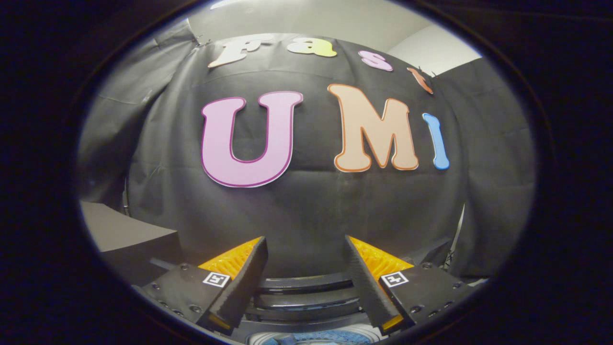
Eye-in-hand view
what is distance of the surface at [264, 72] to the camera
26.6 centimetres
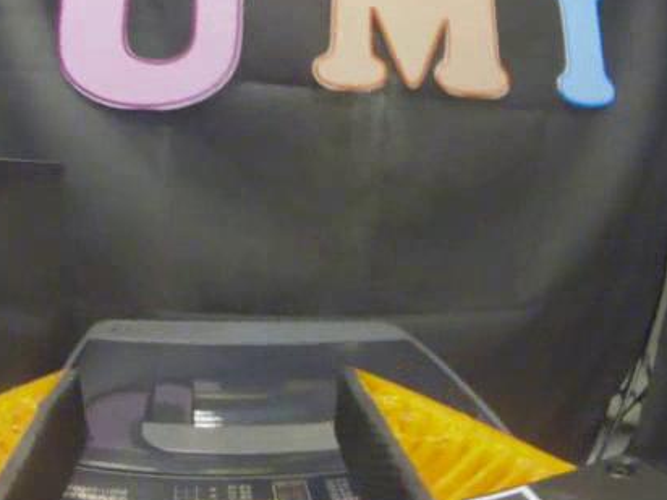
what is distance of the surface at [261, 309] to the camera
17.2 centimetres
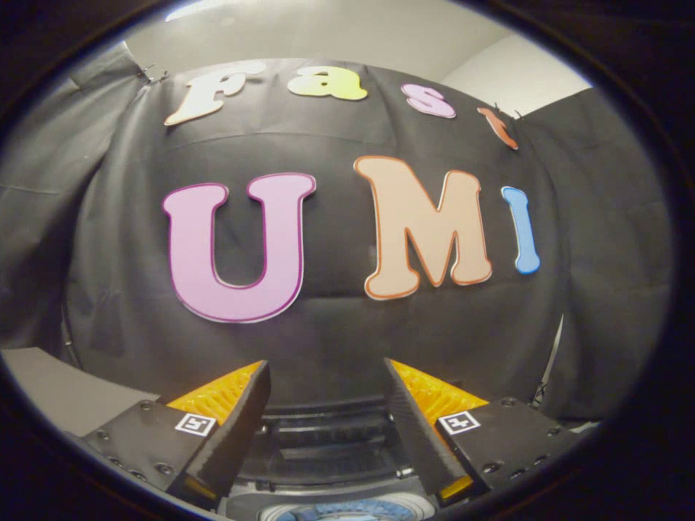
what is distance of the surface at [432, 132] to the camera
53.3 centimetres
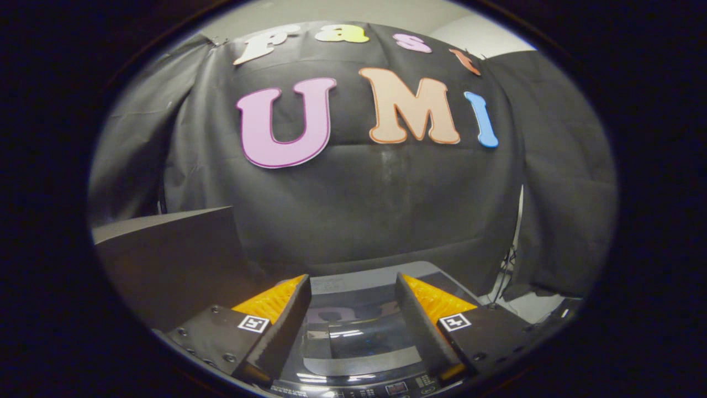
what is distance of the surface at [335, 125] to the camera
9.9 centimetres
